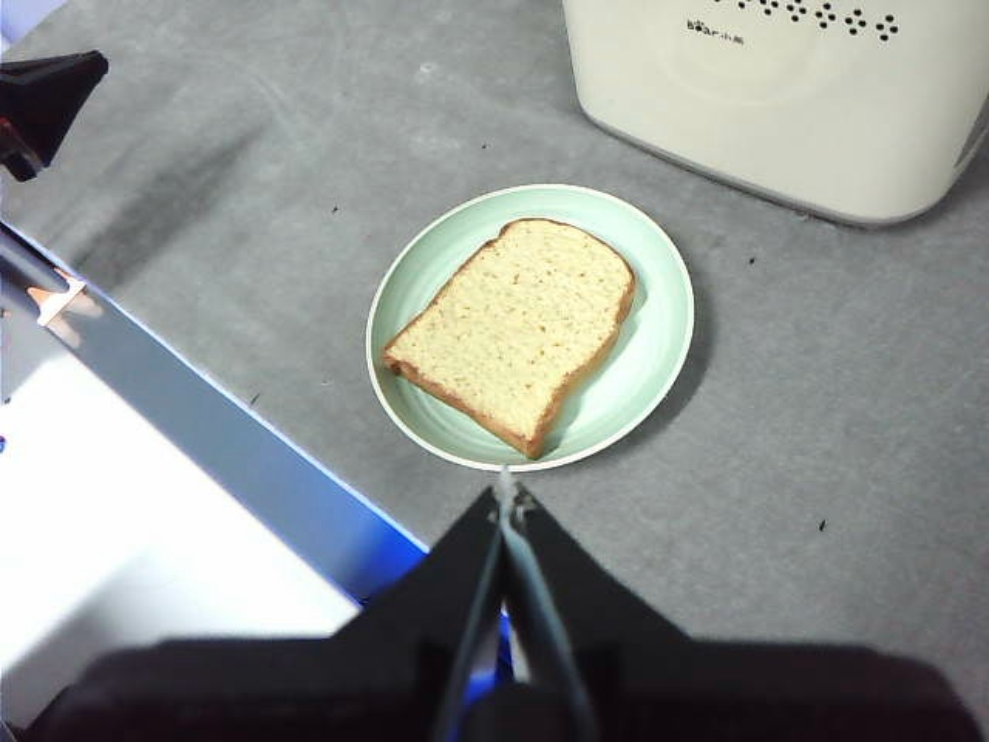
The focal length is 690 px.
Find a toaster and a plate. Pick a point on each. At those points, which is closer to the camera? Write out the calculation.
Toaster: pixel (839, 108), depth ≈ 34.7 cm
Plate: pixel (643, 364), depth ≈ 41.0 cm
Compare the depths: 34.7 < 41.0
Closer to the camera: toaster
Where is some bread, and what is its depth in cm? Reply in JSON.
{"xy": [527, 317], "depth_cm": 41.5}
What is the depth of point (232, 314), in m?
0.499
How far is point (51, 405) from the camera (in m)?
0.487
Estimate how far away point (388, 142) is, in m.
0.545
